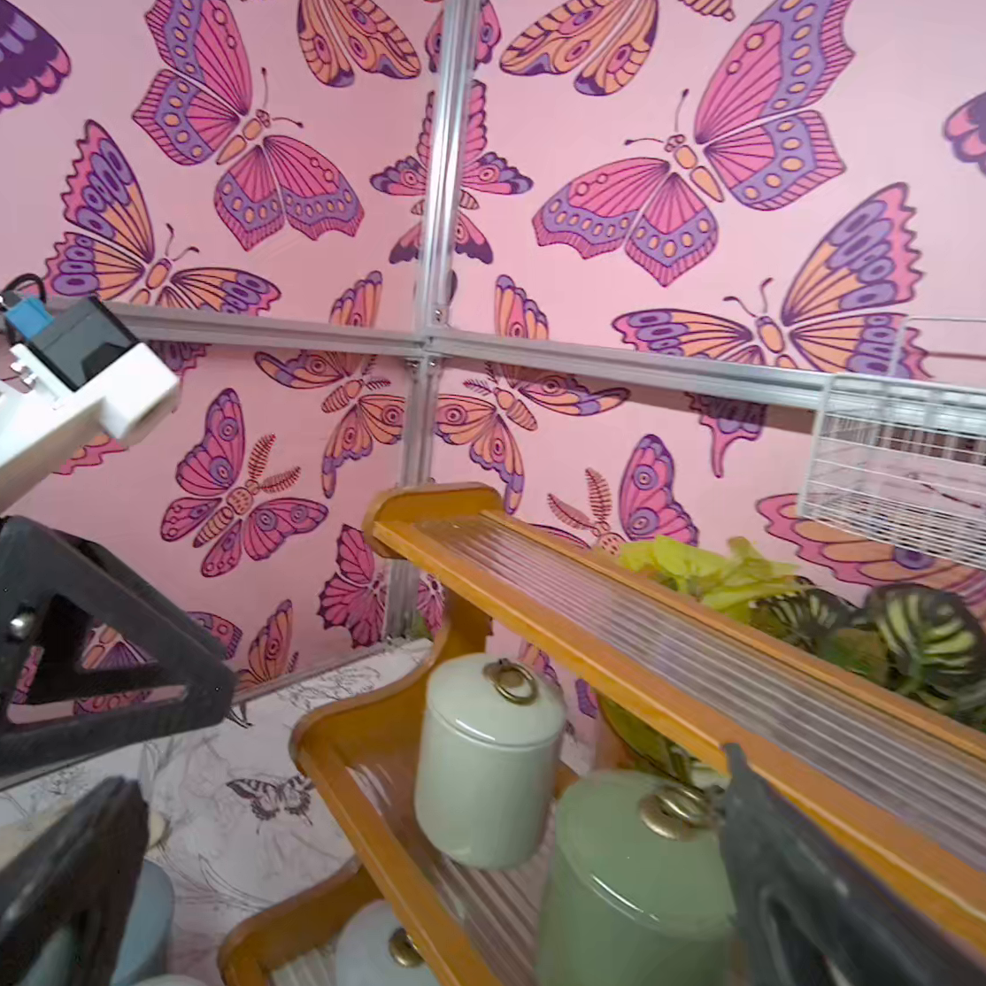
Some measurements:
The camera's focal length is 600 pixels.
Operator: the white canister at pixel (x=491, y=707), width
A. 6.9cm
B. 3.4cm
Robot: A
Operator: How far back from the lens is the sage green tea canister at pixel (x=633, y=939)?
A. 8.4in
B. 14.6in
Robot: A
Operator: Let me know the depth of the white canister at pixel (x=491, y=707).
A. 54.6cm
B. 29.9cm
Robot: B
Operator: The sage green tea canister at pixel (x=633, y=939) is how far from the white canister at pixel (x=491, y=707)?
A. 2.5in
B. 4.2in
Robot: B
